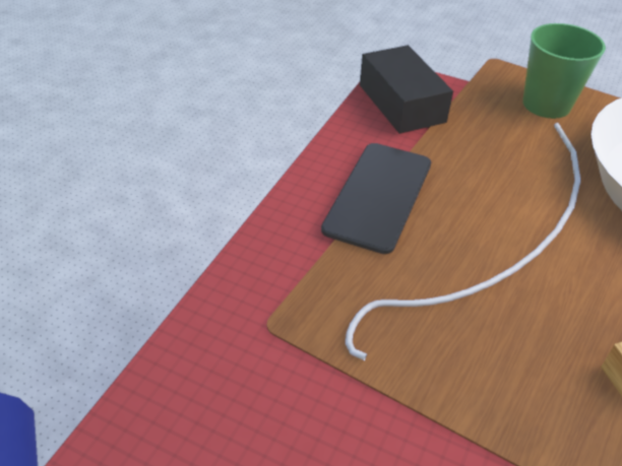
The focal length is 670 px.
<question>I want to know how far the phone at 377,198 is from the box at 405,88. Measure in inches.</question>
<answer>6.1 inches.</answer>
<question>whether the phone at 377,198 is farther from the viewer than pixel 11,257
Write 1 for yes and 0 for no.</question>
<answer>0</answer>
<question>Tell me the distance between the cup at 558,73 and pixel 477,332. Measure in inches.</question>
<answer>13.6 inches.</answer>
